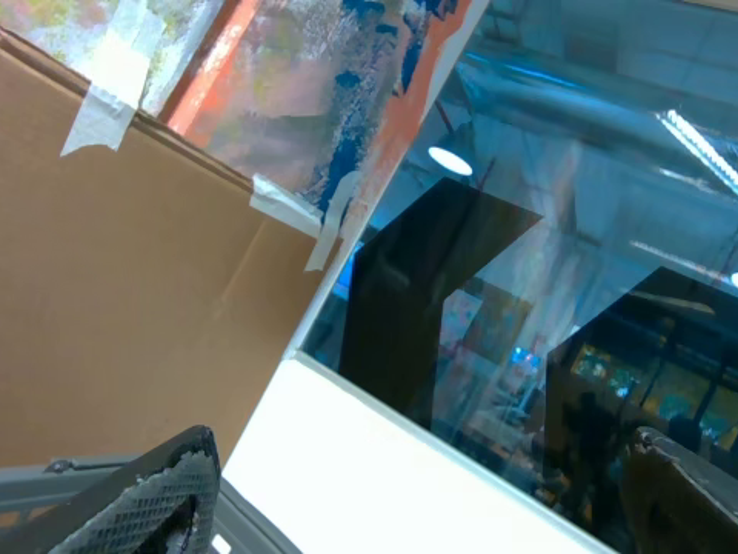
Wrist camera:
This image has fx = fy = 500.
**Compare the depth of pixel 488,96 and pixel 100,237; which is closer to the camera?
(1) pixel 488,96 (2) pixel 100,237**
(2) pixel 100,237

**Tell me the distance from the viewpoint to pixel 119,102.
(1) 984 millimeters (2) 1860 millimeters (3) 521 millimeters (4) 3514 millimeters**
(3) 521 millimeters

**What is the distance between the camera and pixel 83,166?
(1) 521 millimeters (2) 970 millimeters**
(1) 521 millimeters

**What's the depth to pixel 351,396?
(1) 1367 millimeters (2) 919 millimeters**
(2) 919 millimeters

